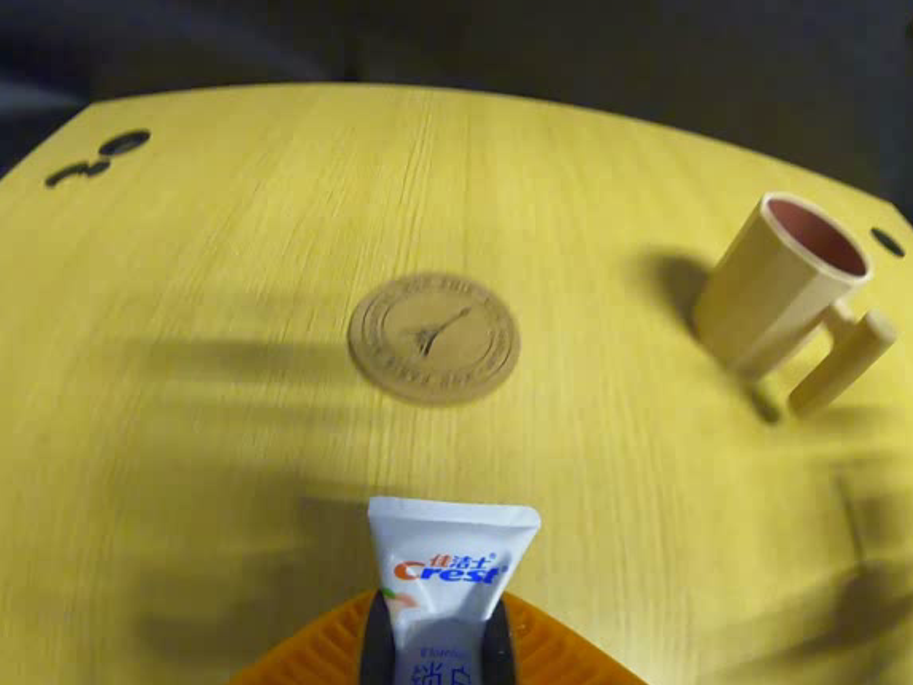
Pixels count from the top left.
### Considering only the white toothpaste tube and the beige cup, is the white toothpaste tube in the foreground or the background?
the foreground

### From the middle of the image, which direction, right or left, should a sideways sweep go so that it meets the beige cup on its way to the border?
right

### Asked which side of the white toothpaste tube the beige cup is on, which answer would be the truth, right or left?
right

### If a point cloud filter discards everything beyond a cutoff distance, which of the white toothpaste tube or the beige cup could survive while the other is cut?
the white toothpaste tube

### Would the white toothpaste tube have a bigger row number than the beige cup in an image array where row 0 is the top?
yes

